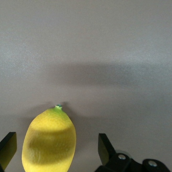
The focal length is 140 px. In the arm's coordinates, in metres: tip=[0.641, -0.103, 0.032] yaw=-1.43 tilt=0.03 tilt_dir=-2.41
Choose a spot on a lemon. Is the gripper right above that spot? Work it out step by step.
Lemon: pixel (49, 141)
Going straight down, the gripper lands at: (57, 140)
Gap right in the image ≈ -0.007 m
Gap up in the image ≈ 0.008 m
Image right, in the arm's axes = (cos(yaw), sin(yaw)) = (cos(-1.43), sin(-1.43)) = (0.140, -0.990)
Image up, in the arm's axes = (-sin(yaw), cos(yaw)) = (0.990, 0.140)
Move = gap right * image right + gap up * image up = -0.007 * (0.140, -0.990) + 0.008 * (0.990, 0.140) = (0.007, 0.008) m
New position = tip + move = (0.641, -0.103) + (0.007, 0.008) = (0.648, -0.095) m
Length of the move = sqrt(0.007^2 + 0.008^2) = 0.011 m
Lined up (within 0.02 m)? 0.011 < 0.02, so yes
